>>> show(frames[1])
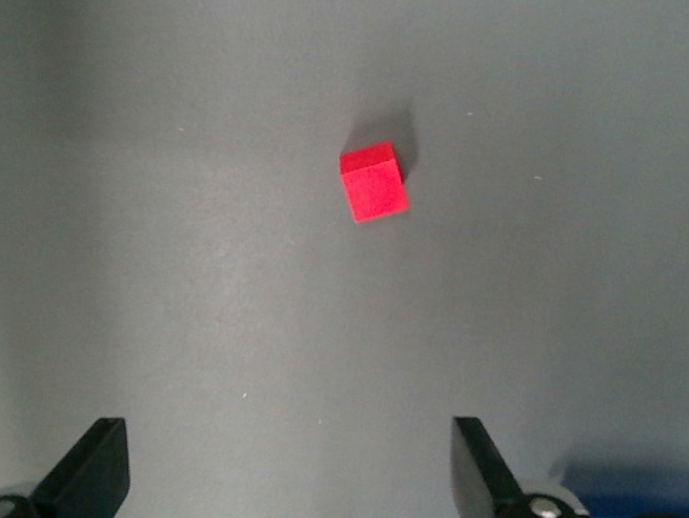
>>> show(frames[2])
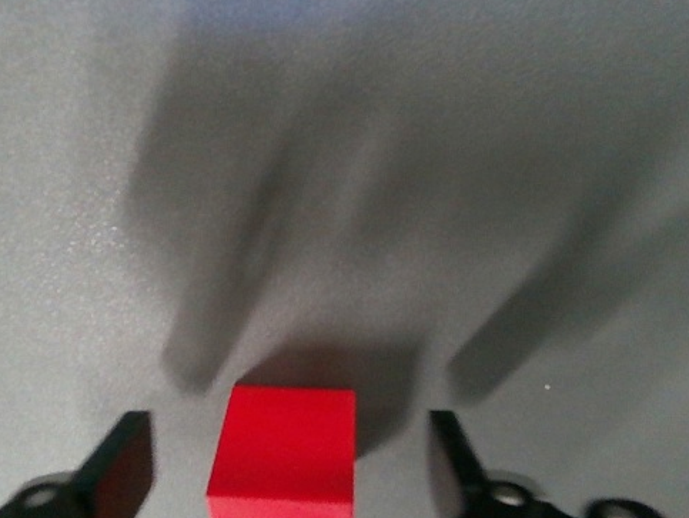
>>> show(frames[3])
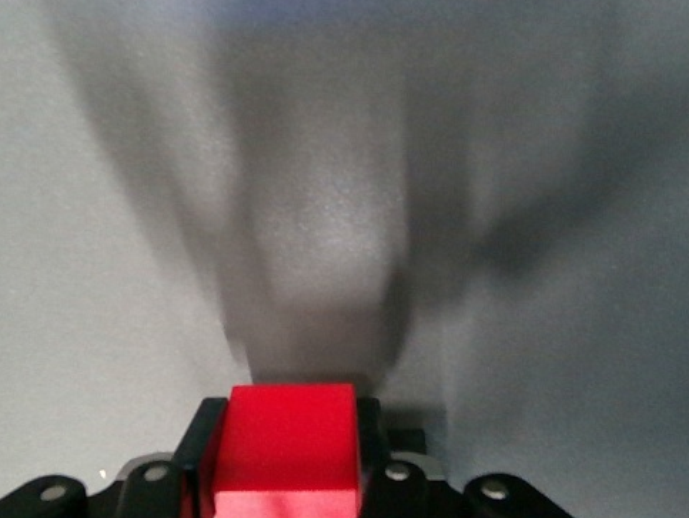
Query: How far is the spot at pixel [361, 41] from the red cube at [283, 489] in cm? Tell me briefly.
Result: Straight line: 10.1 cm.
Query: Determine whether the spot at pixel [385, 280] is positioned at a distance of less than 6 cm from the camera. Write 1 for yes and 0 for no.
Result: 0
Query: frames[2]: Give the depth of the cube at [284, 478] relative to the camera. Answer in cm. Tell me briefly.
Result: 13.4 cm, roughly.
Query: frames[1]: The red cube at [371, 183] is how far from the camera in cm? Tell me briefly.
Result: About 34.1 cm from the camera.
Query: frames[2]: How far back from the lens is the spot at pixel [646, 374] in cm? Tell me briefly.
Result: Approximately 15.3 cm.
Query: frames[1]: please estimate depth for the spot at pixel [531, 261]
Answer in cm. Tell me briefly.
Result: Approximately 41.8 cm.
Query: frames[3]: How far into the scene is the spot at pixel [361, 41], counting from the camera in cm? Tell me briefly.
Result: 11.4 cm from the camera.
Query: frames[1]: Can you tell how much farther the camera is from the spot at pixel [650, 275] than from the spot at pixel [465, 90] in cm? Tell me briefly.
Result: It's 6.9 cm deeper.
